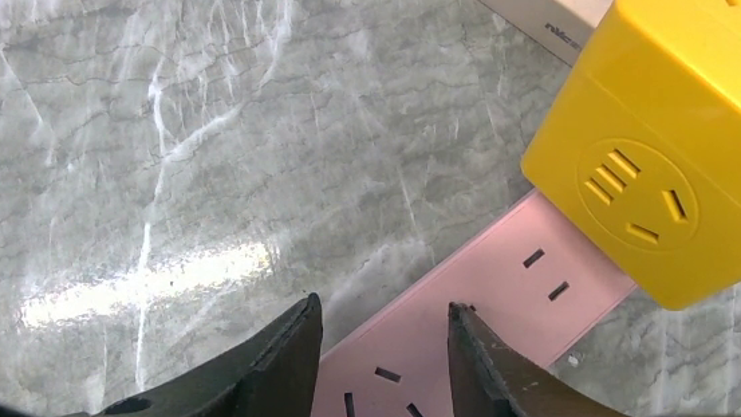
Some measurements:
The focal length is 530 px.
If the image centre were the origin and the x-axis pointed left, would the plug at (x=701, y=113)'s x value be positive or negative?
negative
Poking the pink power strip at (x=420, y=382) so it drifts toward the plug at (x=701, y=113): right or left side, as the camera sees it?
left
If a lamp at the camera lit two equally pale objects, which would get less light, the plug at (x=701, y=113) or the pink power strip at (x=420, y=382)?
the pink power strip
